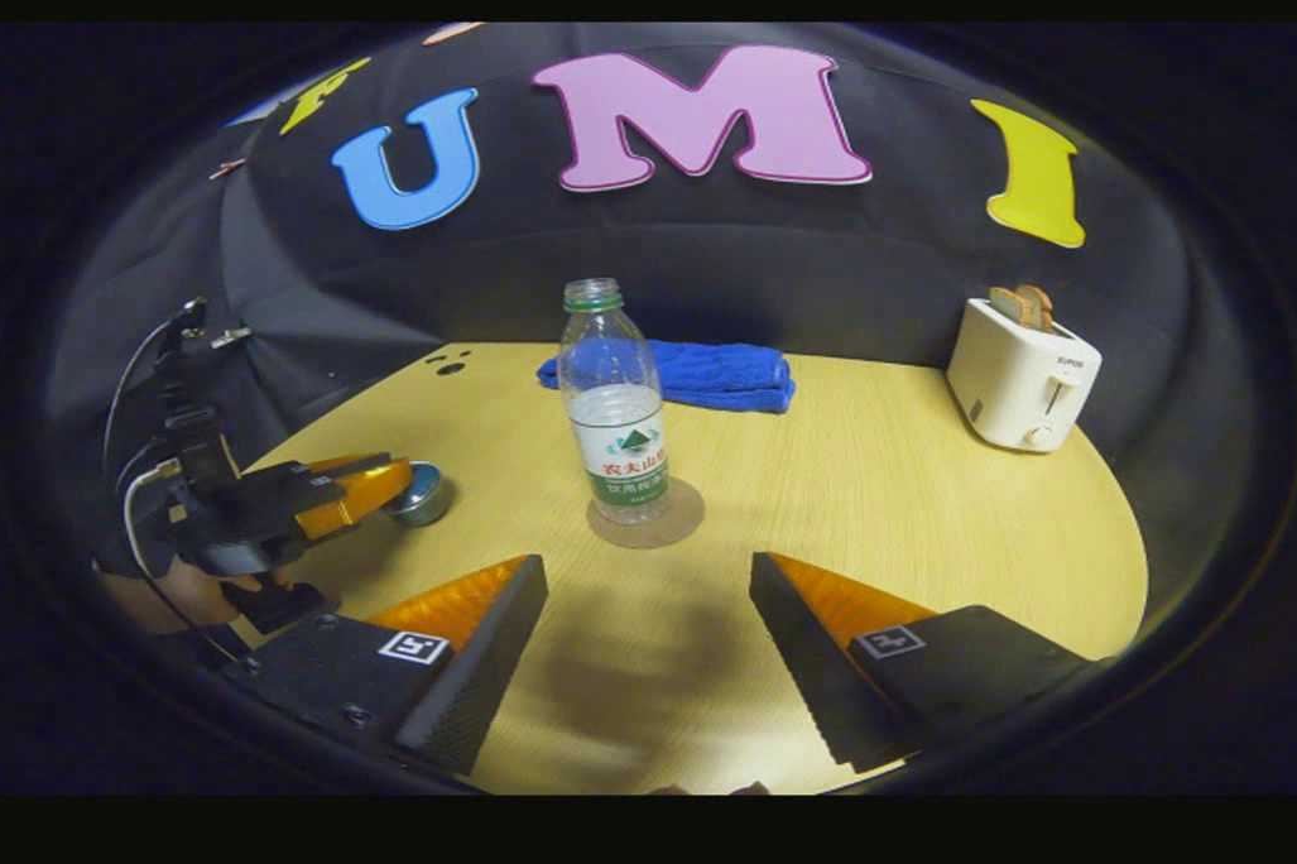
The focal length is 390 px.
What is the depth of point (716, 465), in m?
0.329
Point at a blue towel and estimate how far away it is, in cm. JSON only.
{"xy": [723, 388], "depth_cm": 44.0}
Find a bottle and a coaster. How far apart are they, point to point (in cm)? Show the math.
Bottle: at (605, 360), depth ≈ 21.3 cm
Coaster: at (656, 533), depth ≈ 27.0 cm
Gap across the image ≈ 13.1 cm
Depth gap = 27.0 - 21.3 = 5.7 cm
Distance = √(gap across the image² + depth gap²) = √(13.1² + 5.7²) = 14.3 cm
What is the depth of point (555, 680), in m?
0.169
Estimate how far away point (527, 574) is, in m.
0.131
